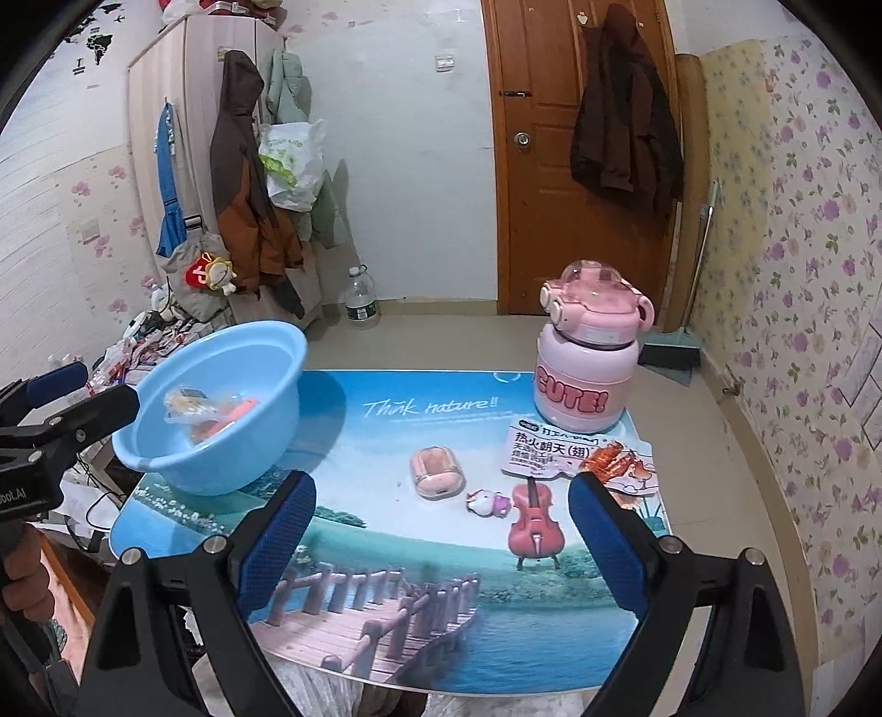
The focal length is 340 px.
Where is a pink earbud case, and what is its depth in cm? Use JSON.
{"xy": [436, 472], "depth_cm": 27.1}
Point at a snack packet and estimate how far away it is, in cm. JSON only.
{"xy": [579, 455], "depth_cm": 29.8}
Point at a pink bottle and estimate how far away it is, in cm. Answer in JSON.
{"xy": [587, 364], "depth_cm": 27.7}
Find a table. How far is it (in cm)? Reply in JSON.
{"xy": [386, 618], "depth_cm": 19.1}
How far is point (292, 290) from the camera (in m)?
1.40
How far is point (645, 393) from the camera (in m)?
1.16
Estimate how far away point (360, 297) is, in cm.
167.5
